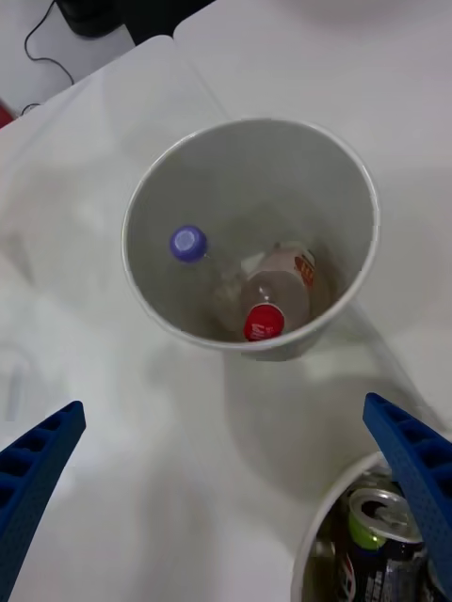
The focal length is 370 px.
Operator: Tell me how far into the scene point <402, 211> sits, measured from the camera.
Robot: About 50.4 centimetres
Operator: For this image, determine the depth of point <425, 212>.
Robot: About 49.5 centimetres
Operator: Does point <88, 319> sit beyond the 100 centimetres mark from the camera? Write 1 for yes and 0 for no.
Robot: 0
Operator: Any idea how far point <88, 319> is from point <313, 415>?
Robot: About 35.2 centimetres
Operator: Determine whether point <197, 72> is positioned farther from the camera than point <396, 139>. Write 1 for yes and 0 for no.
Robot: 1
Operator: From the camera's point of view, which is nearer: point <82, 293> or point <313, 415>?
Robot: Point <313, 415>
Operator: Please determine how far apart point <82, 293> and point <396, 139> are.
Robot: About 52.7 centimetres
